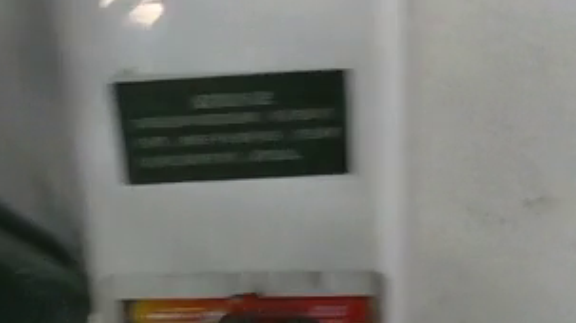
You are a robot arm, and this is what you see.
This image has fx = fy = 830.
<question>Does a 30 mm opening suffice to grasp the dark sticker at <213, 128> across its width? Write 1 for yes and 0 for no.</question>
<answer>1</answer>
